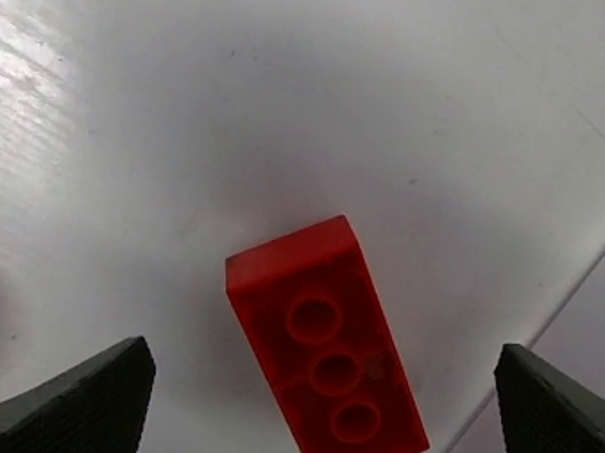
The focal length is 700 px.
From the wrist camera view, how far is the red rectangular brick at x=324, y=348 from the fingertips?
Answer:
Roughly 0.6 in.
